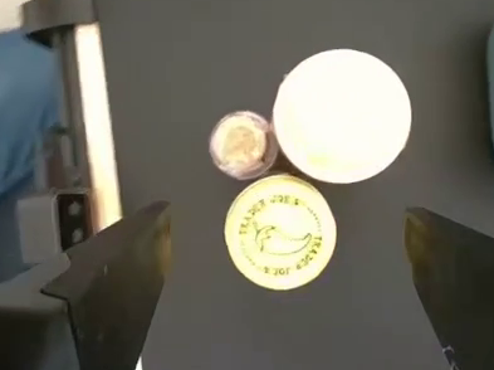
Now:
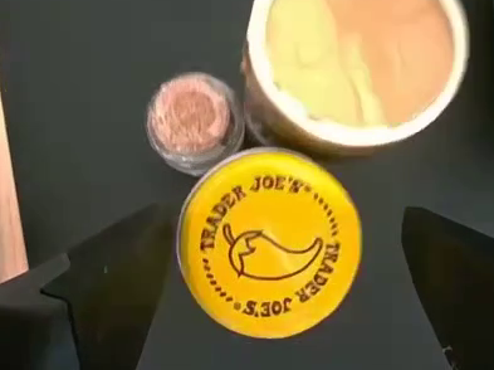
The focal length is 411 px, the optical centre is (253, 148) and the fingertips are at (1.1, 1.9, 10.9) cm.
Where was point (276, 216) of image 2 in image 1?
[284, 218]
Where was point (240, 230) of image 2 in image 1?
[262, 225]
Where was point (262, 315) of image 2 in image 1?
[272, 275]
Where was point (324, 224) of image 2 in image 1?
[313, 225]
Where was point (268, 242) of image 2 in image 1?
[278, 233]
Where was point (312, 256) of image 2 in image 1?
[305, 243]
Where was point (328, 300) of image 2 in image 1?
[313, 269]
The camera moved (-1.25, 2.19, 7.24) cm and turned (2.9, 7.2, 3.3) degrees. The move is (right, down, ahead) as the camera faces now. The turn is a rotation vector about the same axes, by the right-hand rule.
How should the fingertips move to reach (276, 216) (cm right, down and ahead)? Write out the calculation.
In image 1: (284, 218)
Lens distortion: small
Corrected for the turn = (284, 218) rotated by (-2.9, -7.2, -3.3) degrees = (237, 239)
Shift in x = 237 - 276 = -39 px
Pixels from centre = 237 - 253 = -16 px
Depth = (focal length * move right - pixels from centre * move ahead) / shift = (411 * (-1.25) - (-16) * 7.24) / (-39) = (-513.75 - (-115.84)) / (-39) = -397.91 / (-39) = 10.2 cm
Right of the camera = (x - centre x) * depth / focal length = (276 - 253) * 10.2 / 411 = 0.6 cm
Down from the camera = (y - centre y) * depth / focal length = (216 - 148) * 10.2 / 411 = 1.7 cm
Offset = (right, down, depth) - fingertips = (0.6, 1.7, 10.2) - (1.1, 1.9, 10.9) = (-0.5, -0.2, -0.7) cm
If I closed now, would that point be between the fingertips? yes
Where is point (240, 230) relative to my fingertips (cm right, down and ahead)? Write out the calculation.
In image 1: (262, 225)
Lens distortion: small
Corrected for the turn = (262, 225) rotated by (-2.9, -7.2, -3.3) degrees = (215, 248)
Shift in x = 215 - 240 = -25 px
Pixels from centre = 215 - 253 = -38 px
Depth = (focal length * move right - pixels from centre * move ahead) / shift = (411 * (-1.25) - (-38) * 7.24) / (-25) = (-513.75 - (-275.12)) / (-25) = -238.63 / (-25) = 9.5 cm
Right of the camera = (x - centre x) * depth / focal length = (240 - 253) * 9.5 / 411 = -0.3 cm
Down from the camera = (y - centre y) * depth / focal length = (230 - 148) * 9.5 / 411 = 1.9 cm
Offset = (right, down, depth) - fingertips = (-0.3, 1.9, 9.5) - (1.1, 1.9, 10.9) = (-1.4, 0.0, -1.4) cm
If I closed now, would that point be between the fingertips? yes
